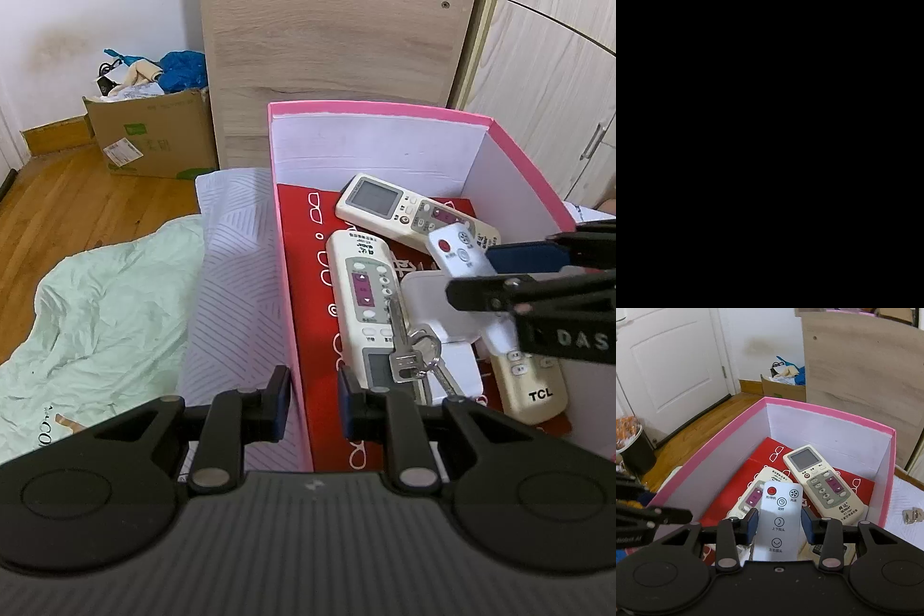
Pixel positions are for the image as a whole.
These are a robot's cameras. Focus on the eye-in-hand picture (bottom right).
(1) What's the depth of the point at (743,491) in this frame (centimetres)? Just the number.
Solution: 25.5
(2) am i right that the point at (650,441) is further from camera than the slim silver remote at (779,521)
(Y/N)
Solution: Y
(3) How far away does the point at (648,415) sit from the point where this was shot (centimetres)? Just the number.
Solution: 94.6
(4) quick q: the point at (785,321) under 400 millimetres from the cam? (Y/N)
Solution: N
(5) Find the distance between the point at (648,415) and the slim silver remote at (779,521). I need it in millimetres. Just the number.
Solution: 1212
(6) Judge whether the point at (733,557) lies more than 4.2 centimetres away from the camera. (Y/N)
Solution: Y
